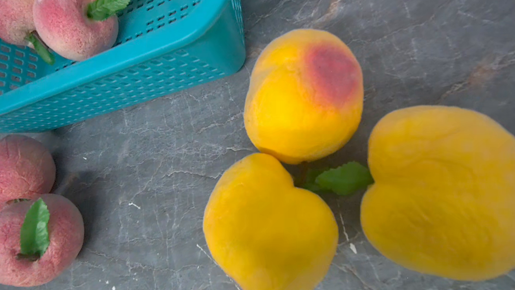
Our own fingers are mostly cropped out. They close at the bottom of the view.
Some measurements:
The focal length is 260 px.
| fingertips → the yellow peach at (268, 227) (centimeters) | 4.3 |
